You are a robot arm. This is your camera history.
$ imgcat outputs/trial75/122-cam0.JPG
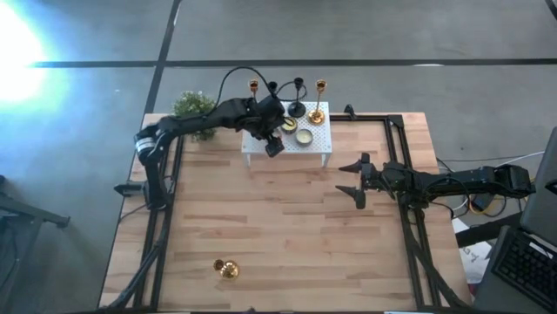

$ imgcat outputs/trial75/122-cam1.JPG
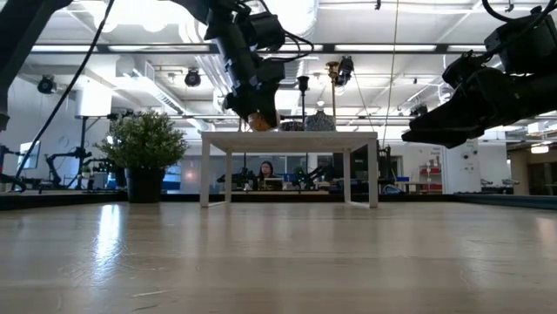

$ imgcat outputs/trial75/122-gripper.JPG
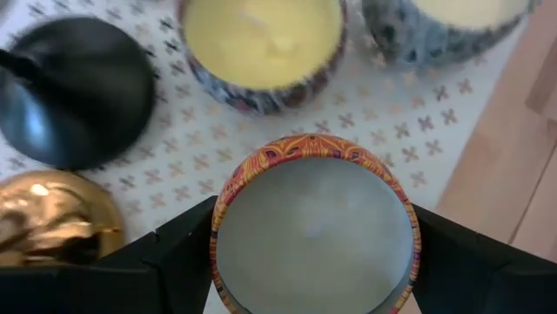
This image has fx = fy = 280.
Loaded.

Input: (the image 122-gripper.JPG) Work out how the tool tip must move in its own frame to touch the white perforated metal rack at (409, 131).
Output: Seen from the gripper's frame, the fingertips reach the white perforated metal rack at (409, 131) by moving 1.8 in to the right, 1.0 in up and 1.0 in forward.
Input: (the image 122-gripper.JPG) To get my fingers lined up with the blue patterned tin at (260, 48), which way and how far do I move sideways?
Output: The arm's lateral step to align the jaws with the blue patterned tin at (260, 48) is 0.7 in to the left.
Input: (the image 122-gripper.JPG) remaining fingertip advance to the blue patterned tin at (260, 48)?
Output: Along where the gripper points, the separation between its tips and the blue patterned tin at (260, 48) is 0.6 in.
